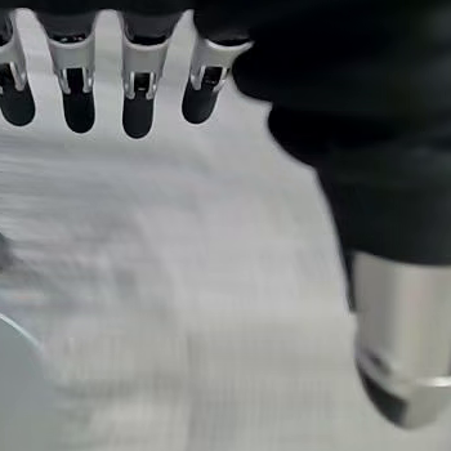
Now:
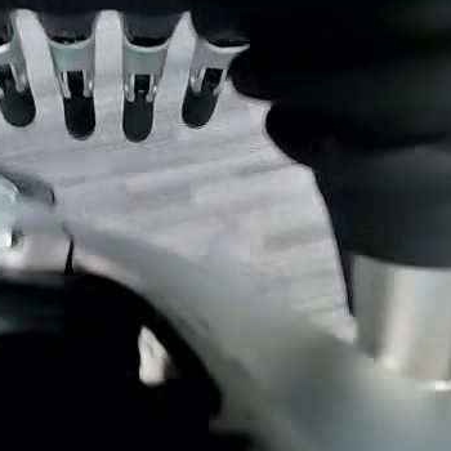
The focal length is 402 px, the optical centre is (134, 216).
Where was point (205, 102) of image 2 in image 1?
on the gripper
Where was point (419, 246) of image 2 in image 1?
on the gripper
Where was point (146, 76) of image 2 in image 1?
on the gripper
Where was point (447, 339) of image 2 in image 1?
on the gripper
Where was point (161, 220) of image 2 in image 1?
[208, 304]
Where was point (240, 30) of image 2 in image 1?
on the gripper
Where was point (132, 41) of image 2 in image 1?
on the gripper
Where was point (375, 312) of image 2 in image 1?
on the gripper
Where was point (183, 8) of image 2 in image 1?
on the gripper
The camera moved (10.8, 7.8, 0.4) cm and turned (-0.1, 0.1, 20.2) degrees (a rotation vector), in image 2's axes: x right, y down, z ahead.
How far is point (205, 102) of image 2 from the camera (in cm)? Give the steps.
Same point in image 1: it moves with the camera, so can't triangulate
Depth ≈ 16.1 cm
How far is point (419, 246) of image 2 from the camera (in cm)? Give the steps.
Same point in image 1: it moves with the camera, so can't triangulate
Depth ≈ 6.4 cm
